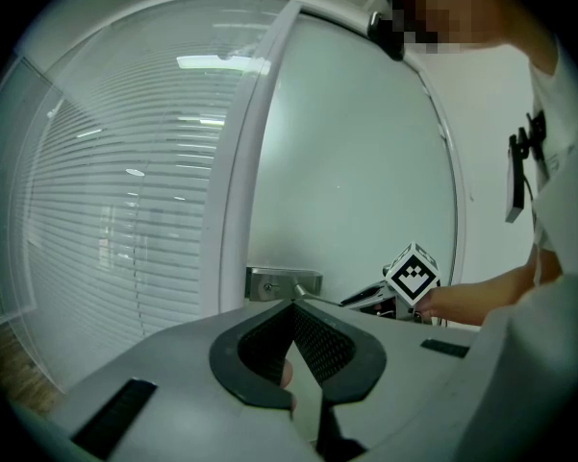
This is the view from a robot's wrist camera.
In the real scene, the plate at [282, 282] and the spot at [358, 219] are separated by 22 cm, point to point.
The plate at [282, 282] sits 28 cm from the camera.
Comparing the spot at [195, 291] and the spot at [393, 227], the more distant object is the spot at [393, 227].
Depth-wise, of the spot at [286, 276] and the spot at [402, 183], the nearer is the spot at [286, 276].
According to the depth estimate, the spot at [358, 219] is 32 cm from the camera.
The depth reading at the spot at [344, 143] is 32 cm.
